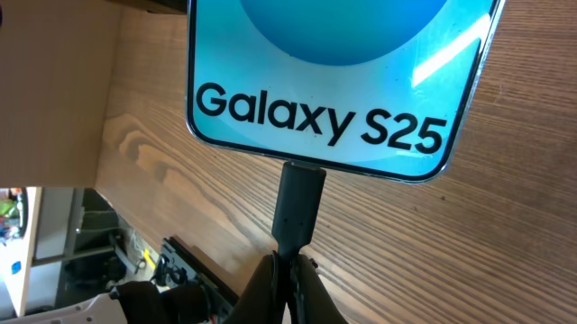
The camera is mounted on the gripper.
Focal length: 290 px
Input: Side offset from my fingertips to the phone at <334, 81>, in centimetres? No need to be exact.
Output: right 1
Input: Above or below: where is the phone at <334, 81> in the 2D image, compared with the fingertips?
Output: above
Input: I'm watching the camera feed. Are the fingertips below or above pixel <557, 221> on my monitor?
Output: below
